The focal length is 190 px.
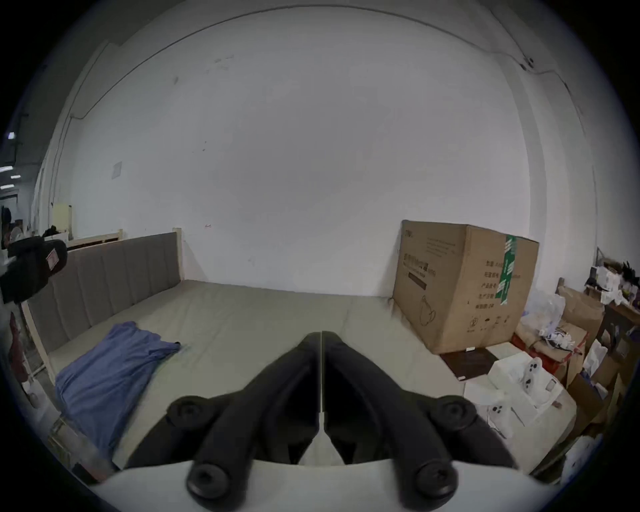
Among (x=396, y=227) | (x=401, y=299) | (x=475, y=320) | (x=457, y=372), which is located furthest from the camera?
(x=396, y=227)

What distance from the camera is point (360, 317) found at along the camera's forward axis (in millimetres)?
891

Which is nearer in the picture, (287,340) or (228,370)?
(228,370)

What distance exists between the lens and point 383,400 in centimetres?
5.1

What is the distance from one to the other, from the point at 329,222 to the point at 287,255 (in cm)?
32.4

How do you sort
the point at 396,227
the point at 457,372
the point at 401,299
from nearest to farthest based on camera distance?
1. the point at 457,372
2. the point at 401,299
3. the point at 396,227

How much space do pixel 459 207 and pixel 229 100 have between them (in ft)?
5.846

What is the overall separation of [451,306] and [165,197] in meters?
1.851

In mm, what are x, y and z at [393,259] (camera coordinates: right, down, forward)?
(465, 22, 1140)

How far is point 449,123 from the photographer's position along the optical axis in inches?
35.66

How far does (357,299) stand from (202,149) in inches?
57.64

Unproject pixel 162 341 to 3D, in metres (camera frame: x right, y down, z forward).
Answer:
(-0.586, 0.317, 0.496)

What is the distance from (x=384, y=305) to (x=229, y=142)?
4.673 ft

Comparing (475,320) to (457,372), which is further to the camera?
(475,320)

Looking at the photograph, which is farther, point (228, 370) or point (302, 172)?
point (302, 172)

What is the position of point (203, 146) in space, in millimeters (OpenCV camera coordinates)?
(-816, -772, 1021)

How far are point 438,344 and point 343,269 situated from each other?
701 millimetres

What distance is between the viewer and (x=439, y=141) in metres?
0.955

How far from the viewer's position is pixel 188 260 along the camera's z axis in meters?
1.180

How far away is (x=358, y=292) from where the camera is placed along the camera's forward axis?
118.1 centimetres

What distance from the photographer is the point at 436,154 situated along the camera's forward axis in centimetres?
98.0

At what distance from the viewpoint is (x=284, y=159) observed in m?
1.041

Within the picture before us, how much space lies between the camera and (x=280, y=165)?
105.0 cm
